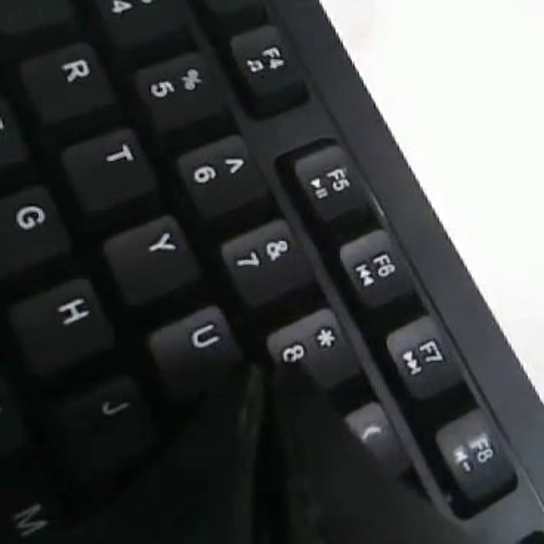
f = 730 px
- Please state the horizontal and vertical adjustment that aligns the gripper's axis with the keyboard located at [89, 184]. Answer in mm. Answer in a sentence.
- In gripper coordinates, pointing the fingers straight at the keyboard located at [89, 184] calls for a shift of 31 millimetres to the left and 39 millimetres up.
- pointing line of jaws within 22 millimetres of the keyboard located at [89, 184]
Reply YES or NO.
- NO
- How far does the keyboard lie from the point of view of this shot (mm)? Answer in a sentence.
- The image puts the keyboard at a depth of 132 millimetres.
